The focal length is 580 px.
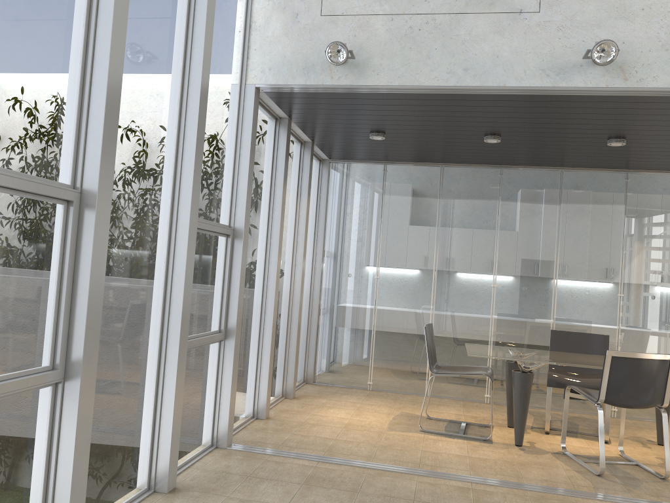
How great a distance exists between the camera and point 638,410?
245 inches

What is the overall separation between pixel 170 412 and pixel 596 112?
3700 millimetres

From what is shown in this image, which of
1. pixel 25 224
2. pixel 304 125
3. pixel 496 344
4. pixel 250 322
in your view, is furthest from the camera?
pixel 496 344

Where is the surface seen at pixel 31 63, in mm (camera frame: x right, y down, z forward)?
(-1166, -724, 2233)

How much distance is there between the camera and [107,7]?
2.54 m

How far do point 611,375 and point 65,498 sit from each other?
3645mm

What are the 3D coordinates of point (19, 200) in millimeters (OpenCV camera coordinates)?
(-1204, -194, 2216)

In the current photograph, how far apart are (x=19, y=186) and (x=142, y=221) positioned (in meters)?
0.95

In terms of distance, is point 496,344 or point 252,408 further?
point 496,344

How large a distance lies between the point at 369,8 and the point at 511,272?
354 centimetres

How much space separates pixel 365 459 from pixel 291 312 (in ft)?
7.06

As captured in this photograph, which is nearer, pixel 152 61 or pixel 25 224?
pixel 25 224

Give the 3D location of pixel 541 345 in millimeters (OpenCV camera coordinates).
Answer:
(2304, 1050, 6484)

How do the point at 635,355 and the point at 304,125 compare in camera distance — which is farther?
the point at 304,125

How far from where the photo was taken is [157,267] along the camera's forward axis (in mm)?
3297

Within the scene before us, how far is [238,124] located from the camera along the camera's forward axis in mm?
4339

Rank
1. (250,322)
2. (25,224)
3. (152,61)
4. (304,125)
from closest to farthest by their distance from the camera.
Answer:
(25,224) → (152,61) → (250,322) → (304,125)

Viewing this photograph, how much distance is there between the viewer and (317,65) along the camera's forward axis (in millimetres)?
4255

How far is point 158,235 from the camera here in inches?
129

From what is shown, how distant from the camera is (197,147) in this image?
3442mm

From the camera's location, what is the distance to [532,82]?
3.95 m

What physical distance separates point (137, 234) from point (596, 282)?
5155 mm

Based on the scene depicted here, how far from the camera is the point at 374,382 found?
6.77m
